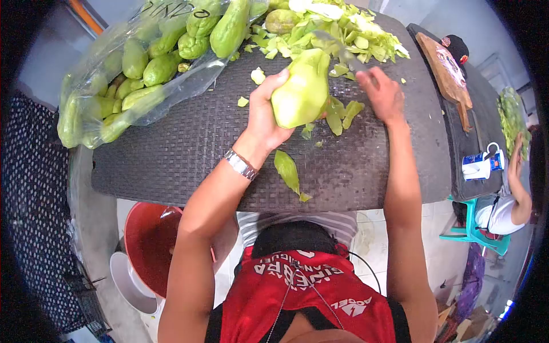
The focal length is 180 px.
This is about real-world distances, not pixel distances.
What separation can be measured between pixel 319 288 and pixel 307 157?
247mm

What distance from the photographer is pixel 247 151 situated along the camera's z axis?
28.3 centimetres

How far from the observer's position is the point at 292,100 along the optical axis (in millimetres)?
225

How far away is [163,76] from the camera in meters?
0.33

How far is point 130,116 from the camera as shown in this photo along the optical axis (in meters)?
0.31

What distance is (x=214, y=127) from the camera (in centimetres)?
37.4

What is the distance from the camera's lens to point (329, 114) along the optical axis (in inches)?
14.10

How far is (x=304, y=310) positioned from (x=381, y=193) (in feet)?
0.96

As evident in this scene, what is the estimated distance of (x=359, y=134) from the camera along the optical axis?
0.36 meters

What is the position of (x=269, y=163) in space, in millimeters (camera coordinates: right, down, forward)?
(-7, -15, 356)

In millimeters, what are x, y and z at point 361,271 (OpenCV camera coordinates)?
(584, 675, 927)

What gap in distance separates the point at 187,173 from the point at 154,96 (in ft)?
0.70

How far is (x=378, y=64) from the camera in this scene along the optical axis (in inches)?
14.42

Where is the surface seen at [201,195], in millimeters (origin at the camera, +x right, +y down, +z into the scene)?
(-124, 44, 285)

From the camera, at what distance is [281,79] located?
0.724 ft
